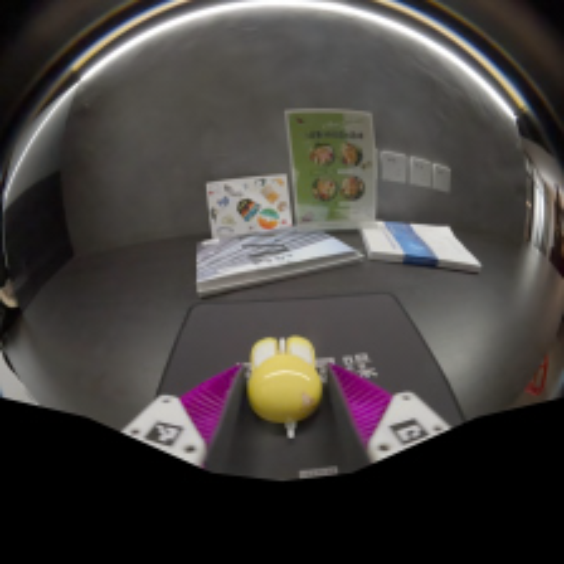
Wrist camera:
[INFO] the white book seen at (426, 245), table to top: 2.9 cm
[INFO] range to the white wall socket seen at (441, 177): 52.2 cm
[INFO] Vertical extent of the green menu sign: 30.8 cm
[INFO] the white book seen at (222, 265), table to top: 1.9 cm
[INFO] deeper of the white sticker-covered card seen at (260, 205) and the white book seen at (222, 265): the white sticker-covered card
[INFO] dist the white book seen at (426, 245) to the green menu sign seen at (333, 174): 27.6 cm
